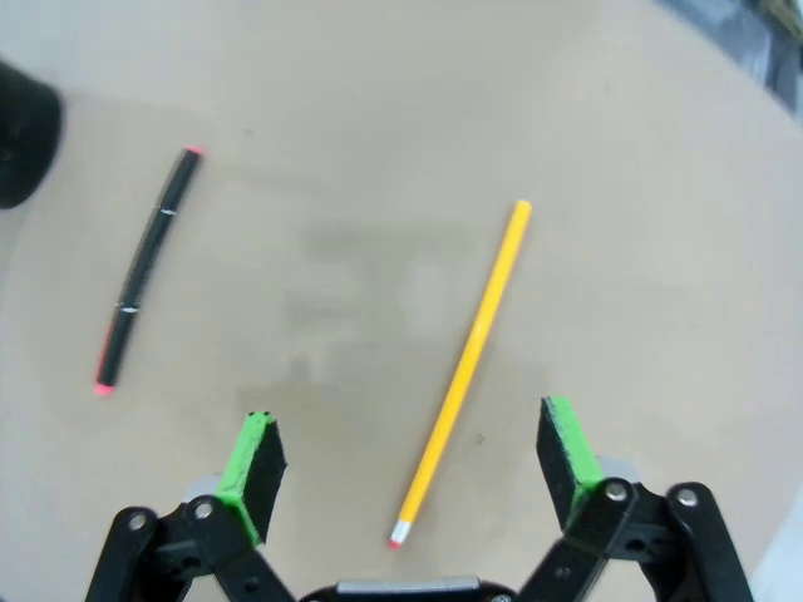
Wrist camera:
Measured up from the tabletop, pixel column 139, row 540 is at 135 mm.
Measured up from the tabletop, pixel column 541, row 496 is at 0 mm.
